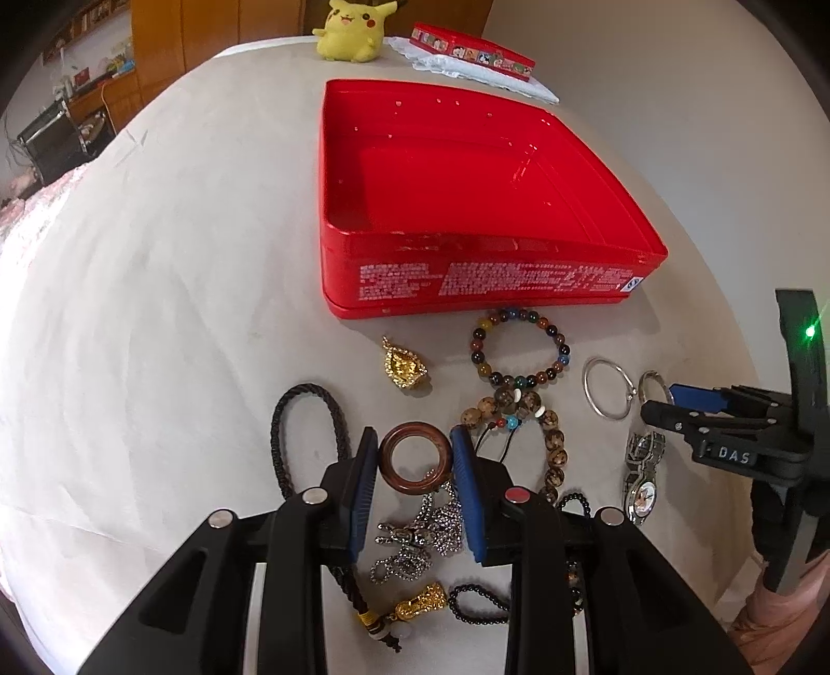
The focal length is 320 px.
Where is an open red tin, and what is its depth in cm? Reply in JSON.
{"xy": [467, 207], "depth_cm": 24.4}
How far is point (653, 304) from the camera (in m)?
0.252
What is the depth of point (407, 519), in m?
0.138
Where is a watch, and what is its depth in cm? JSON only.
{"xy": [642, 477], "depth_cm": 15.6}
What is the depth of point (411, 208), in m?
0.230
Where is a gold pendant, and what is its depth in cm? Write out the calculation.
Pixel: (403, 363)
Edge pixels: (383, 357), (428, 381)
Apparent span = √((428 - 383)² + (381 - 357)²) = 51 px
True span ≈ 2.8 cm
Distance = focal length × true span / apparent span = 320 × 2.8 / 51 = 17.6 cm
